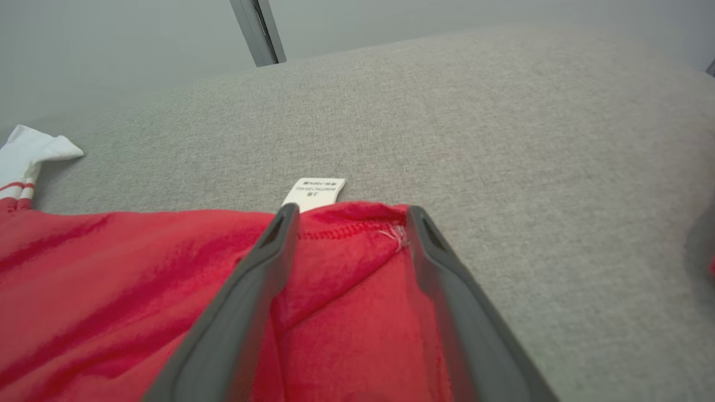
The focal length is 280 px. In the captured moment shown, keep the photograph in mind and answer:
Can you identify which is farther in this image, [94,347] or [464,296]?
[94,347]

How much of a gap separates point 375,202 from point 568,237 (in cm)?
8.2

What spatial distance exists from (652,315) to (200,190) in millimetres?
209

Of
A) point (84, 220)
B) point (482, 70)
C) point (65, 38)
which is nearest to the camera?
point (84, 220)

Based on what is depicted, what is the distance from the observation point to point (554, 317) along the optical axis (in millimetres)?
95

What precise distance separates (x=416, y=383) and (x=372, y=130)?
0.132 meters

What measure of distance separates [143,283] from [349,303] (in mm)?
82

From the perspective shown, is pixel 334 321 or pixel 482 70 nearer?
pixel 334 321

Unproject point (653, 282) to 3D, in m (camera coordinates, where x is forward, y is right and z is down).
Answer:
(0.098, 0.112, 0.032)

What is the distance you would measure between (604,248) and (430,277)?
83mm

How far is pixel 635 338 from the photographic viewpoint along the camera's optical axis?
8.8cm

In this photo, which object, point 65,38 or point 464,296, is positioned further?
point 65,38

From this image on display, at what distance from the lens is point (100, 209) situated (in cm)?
15.6

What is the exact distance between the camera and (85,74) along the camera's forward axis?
1.724ft

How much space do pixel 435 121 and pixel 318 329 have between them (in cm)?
13.4

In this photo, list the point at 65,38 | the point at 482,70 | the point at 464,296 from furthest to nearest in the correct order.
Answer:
the point at 65,38, the point at 482,70, the point at 464,296

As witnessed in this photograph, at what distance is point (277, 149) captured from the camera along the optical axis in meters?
0.170

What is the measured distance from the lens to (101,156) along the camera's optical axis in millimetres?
196

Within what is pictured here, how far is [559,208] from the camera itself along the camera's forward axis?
0.122m

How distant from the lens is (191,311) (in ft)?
0.330

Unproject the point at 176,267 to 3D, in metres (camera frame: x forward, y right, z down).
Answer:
(0.110, -0.074, 0.028)

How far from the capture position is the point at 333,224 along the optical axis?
4.69 inches

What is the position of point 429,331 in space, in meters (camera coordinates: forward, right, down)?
(0.095, 0.025, 0.046)
